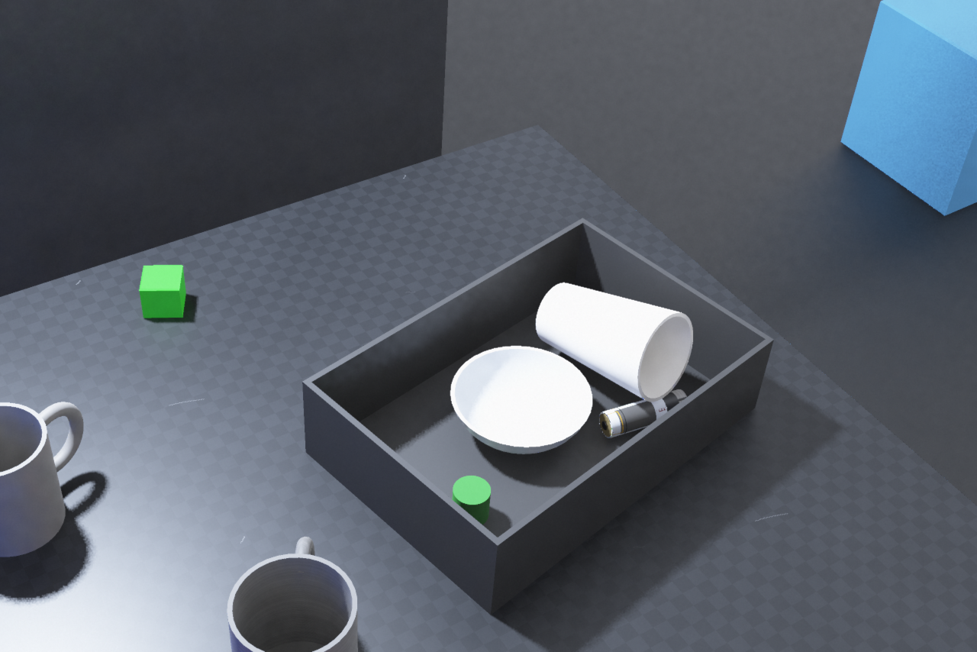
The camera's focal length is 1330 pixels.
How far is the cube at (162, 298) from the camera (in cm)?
109.5
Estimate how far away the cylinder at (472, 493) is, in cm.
99.8
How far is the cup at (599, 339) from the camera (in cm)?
104.9
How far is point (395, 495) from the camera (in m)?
0.93
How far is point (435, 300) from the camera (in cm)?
114.9
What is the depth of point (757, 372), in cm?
103.6
